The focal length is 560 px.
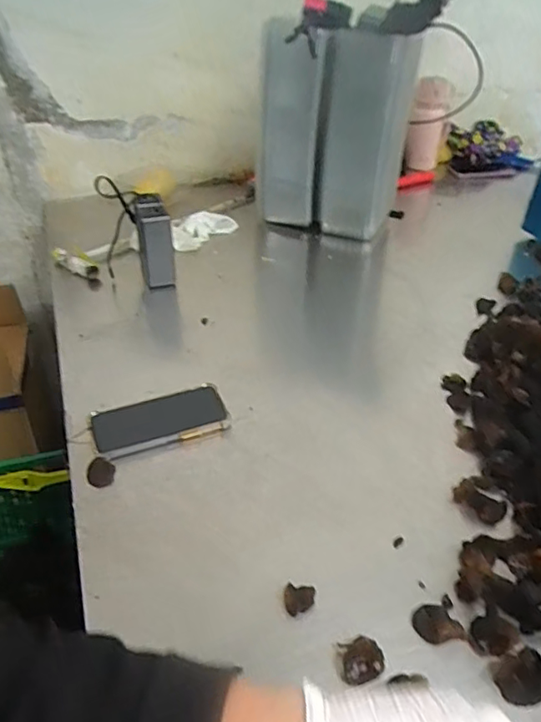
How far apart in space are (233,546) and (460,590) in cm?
22.5

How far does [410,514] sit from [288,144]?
0.776 m

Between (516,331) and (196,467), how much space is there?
0.504 metres

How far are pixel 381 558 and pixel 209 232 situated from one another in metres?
0.778

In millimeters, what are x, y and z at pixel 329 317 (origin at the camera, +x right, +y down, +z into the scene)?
(123, -91, 1160)

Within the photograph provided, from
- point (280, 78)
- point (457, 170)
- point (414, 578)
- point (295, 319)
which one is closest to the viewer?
point (414, 578)

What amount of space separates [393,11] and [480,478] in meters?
0.801

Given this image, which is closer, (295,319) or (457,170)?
(295,319)

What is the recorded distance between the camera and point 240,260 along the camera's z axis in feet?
3.664

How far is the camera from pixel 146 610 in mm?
518

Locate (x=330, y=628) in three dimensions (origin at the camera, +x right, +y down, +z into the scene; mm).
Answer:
(54, 242, 504)

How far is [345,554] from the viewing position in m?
0.561

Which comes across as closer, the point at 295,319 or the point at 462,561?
the point at 462,561

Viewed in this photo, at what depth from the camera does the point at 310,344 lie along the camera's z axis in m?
1.146

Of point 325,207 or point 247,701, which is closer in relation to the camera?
point 247,701

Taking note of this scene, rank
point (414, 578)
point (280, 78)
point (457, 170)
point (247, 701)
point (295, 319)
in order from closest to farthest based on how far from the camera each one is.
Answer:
point (247, 701)
point (414, 578)
point (280, 78)
point (295, 319)
point (457, 170)

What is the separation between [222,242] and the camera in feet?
3.739

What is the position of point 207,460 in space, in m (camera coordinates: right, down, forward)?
(-0.074, 0.117, 0.652)

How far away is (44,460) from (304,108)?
796 mm

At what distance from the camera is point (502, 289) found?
0.994 metres

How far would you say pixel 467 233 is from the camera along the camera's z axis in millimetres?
1208

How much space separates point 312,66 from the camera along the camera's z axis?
3.178ft

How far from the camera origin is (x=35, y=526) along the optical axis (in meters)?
1.051
